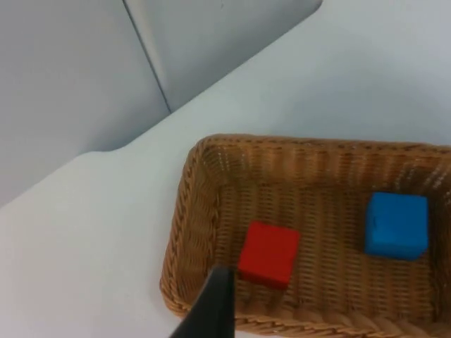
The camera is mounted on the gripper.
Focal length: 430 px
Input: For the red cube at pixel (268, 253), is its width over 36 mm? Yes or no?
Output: yes
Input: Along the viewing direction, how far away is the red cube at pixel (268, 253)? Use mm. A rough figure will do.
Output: Roughly 408 mm.
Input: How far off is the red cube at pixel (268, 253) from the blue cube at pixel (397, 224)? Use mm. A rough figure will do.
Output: They're about 122 mm apart.
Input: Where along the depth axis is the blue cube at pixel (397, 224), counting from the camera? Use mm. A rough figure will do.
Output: Around 405 mm.
